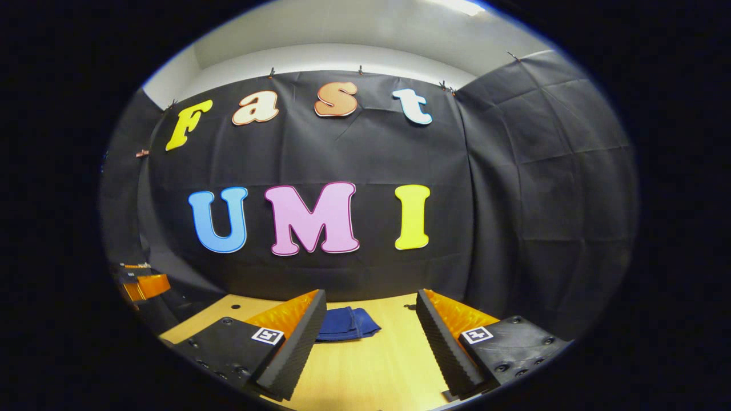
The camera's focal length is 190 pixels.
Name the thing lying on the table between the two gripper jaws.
Folded dark blue cloth
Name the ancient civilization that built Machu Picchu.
The Inca
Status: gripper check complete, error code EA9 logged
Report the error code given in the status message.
The error code is EA9.
pixel column 313, row 131 or pixel column 349, row 311 nearer to camera
Use a full sentence.
The nearer to the camera, of pixel column 313, row 131 and pixel column 349, row 311, is pixel column 349, row 311.
For this image, determine the depth of the point near column 345, row 323. Roughly is fine. Use a full sentence.
The point near column 345, row 323 sits 556 mm from the camera.
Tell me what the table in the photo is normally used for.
Putting things on
Pixel column 321, row 191 and pixel column 461, row 129: which one is nearer to the camera? Use a full sentence.
Between pixel column 321, row 191 and pixel column 461, row 129, the one more in the foreground is pixel column 321, row 191.
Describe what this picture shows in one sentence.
A fisheye view shows a two-jawed gripper over a light wooden table with folded blue cloth on it, in front of a black curtain with colourful letters.
